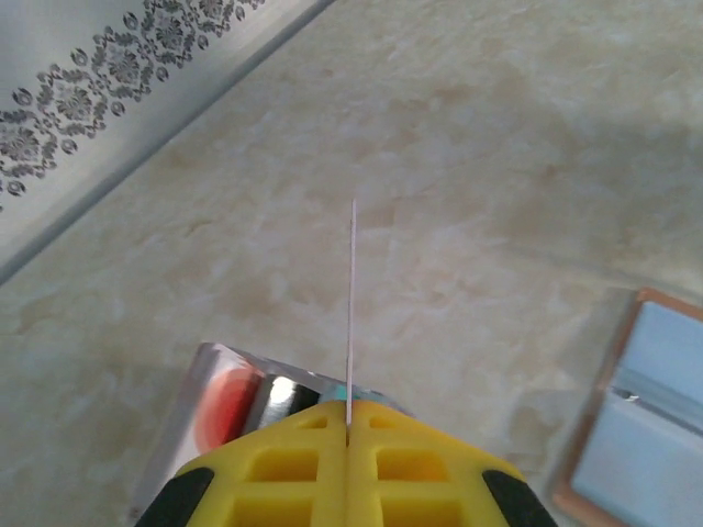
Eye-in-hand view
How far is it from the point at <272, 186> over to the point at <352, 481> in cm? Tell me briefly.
Roughly 36.1 centimetres in a straight line.
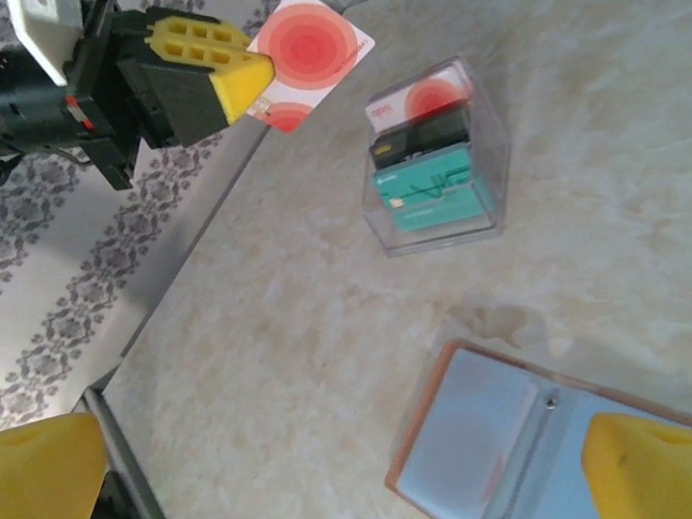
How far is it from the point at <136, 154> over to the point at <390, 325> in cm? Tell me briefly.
Roughly 22.0 centimetres in a straight line.
